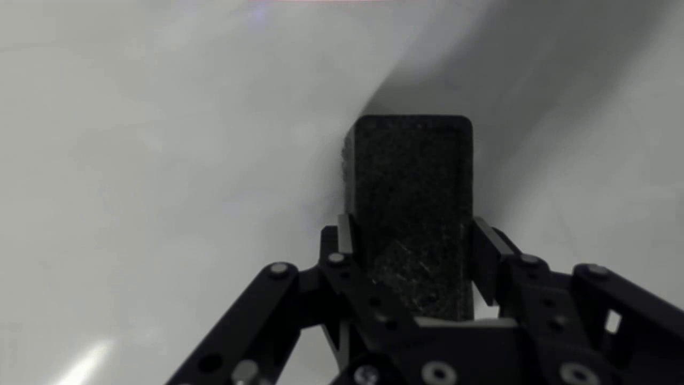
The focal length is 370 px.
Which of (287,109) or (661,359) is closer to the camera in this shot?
(661,359)

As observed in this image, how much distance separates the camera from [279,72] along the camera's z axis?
0.20 metres

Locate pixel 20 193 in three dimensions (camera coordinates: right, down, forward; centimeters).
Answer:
(-16.9, 0.1, 19.5)

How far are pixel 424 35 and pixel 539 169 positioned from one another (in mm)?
109

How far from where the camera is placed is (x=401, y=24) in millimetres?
202

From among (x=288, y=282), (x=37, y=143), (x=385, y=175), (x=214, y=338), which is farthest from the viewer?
(x=37, y=143)

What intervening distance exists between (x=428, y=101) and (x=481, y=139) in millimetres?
42

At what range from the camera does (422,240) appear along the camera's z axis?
0.15m

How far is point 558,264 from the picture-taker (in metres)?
0.23

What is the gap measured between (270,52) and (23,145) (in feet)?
0.46

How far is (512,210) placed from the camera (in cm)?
22.7

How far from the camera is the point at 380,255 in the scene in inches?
5.97

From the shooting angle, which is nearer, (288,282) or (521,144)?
(288,282)

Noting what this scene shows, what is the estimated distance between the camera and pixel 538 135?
0.738 feet

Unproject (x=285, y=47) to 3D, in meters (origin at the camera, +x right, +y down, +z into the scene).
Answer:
(-0.028, -0.079, 0.200)

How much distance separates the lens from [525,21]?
20.9 cm

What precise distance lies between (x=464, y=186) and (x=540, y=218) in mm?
105
